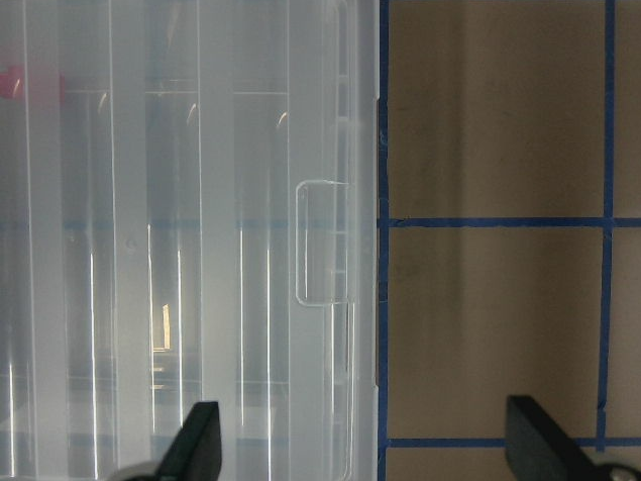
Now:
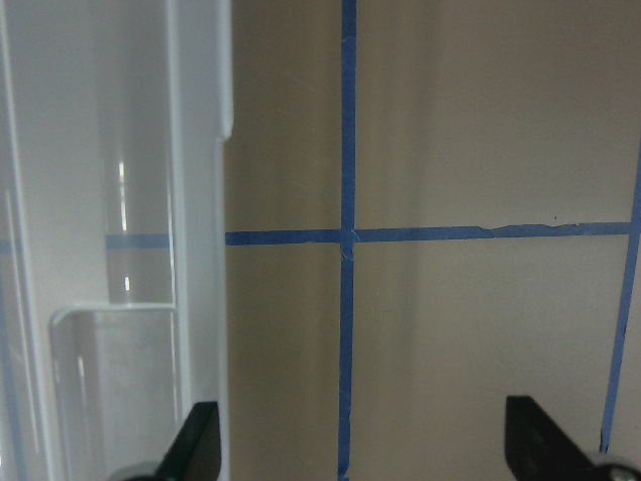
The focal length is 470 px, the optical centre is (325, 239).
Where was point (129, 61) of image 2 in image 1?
[471, 107]
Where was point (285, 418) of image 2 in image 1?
[558, 360]
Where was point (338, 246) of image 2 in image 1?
[601, 229]
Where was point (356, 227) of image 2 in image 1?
[614, 217]
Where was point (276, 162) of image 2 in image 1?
[559, 170]
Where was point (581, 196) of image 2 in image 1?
out of view
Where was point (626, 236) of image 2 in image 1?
out of view
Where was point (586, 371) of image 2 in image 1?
out of view
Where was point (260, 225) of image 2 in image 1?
[547, 214]
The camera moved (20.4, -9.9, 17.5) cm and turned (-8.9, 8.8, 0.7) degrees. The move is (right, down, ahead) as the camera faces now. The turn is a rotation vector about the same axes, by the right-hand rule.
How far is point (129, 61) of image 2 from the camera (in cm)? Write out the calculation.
Same point in image 1: (471, 107)
Lens distortion: small
Corrected for the turn = (471, 107) rotated by (8.9, -8.8, -0.7) degrees = (399, 29)
Disparity in x = 399 - 129 = 270 px
Pixels from centre = 399 - 325 = 74 px
Depth = (focal length × move right - pixels from centre × move ahead) / disparity = (470 × 20.4 - 74 × 17.5) / 270 = (9588 - 1295) / 270 = 8293 / 270 = 30.7 cm
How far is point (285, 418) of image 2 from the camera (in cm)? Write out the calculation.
Same point in image 1: (558, 360)
Lens distortion: small
Corrected for the turn = (558, 360) rotated by (8.9, -8.8, -0.7) degrees = (470, 277)
Disparity in x = 470 - 285 = 185 px
Pixels from centre = 470 - 325 = 145 px
Depth = (focal length × move right - pixels from centre × move ahead) / disparity = (470 × 20.4 - 145 × 17.5) / 185 = (9588 - 2537.5) / 185 = 7050.5 / 185 = 38.1 cm
